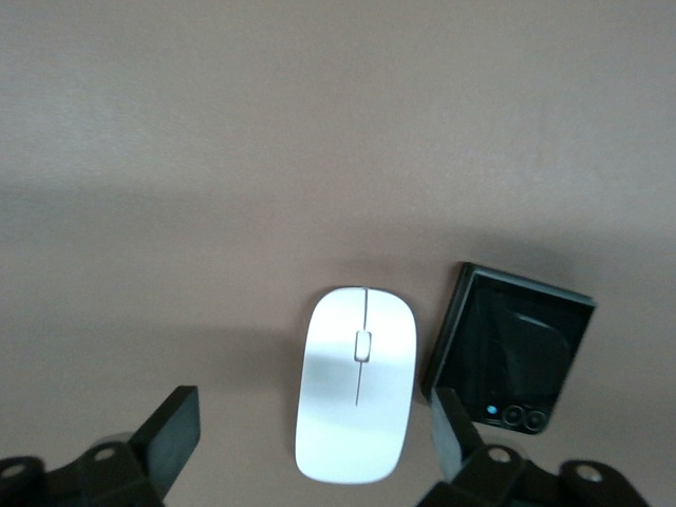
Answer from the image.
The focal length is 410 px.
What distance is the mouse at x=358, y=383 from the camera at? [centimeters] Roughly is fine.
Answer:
20cm
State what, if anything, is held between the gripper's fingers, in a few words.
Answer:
Nothing; the gripper is open.
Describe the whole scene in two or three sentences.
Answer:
A white computer mouse and a dark folding phone lie side by side on a plain greyish-beige surface. The black fingers of a gripper reach in from the bottom corners, and soft shadows fall across the surface.
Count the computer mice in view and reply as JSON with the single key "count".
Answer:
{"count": 1}
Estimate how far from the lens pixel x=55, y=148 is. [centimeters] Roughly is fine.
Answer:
20cm
